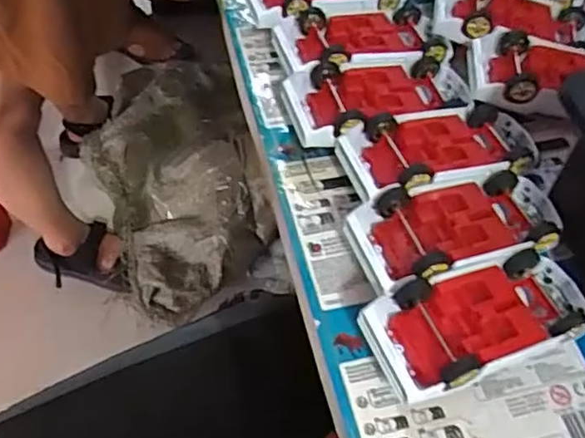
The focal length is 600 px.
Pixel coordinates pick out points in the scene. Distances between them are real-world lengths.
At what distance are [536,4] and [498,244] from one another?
0.237 m

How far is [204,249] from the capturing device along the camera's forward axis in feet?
3.397

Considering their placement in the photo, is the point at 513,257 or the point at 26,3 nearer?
the point at 513,257

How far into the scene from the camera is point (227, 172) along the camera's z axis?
42.14 inches

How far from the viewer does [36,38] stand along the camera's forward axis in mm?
673

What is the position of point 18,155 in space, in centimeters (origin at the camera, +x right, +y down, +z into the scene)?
(-39.5, -9.1, 86.8)

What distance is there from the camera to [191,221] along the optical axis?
1.074 metres

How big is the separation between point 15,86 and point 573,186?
0.647 metres

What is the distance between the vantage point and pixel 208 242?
3.393ft

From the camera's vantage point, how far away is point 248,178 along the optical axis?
104.2cm

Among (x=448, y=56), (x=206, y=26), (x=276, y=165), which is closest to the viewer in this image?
(x=276, y=165)

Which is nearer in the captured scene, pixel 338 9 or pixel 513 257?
pixel 513 257

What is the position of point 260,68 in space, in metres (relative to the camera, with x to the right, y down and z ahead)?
(-0.025, -0.114, 0.457)

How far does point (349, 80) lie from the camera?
410 millimetres

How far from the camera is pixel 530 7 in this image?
468 mm

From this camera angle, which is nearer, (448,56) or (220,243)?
(448,56)

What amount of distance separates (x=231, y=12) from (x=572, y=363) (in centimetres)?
36.2

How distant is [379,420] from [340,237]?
111mm

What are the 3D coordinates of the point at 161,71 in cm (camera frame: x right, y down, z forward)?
(-27.4, -30.9, 125.6)

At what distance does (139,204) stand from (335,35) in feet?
2.548

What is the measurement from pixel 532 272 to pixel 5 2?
59.2 cm

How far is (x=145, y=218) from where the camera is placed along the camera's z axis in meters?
1.141

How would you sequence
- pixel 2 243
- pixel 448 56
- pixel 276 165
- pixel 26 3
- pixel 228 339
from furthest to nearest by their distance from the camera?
pixel 2 243 → pixel 26 3 → pixel 228 339 → pixel 448 56 → pixel 276 165
